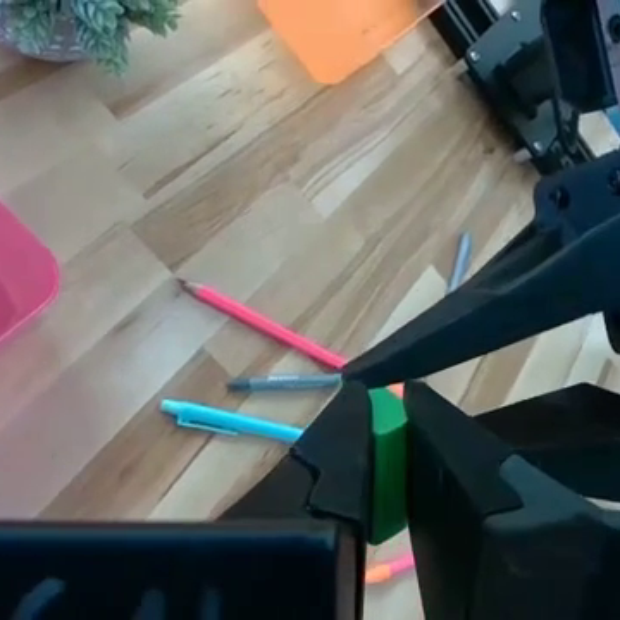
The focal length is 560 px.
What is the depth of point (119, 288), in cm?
32.7
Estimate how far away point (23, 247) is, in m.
0.257
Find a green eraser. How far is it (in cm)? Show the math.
Pixel: (386, 462)
Edge pixels: (387, 388), (390, 537)
Apparent size = √((390 - 387)² + (537 - 388)²) = 149 px
True size ≈ 2.5 cm
Distance from the camera = focal length × true size / apparent size = 560 × 2.5 / 149 = 9.4 cm
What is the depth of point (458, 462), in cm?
7.3
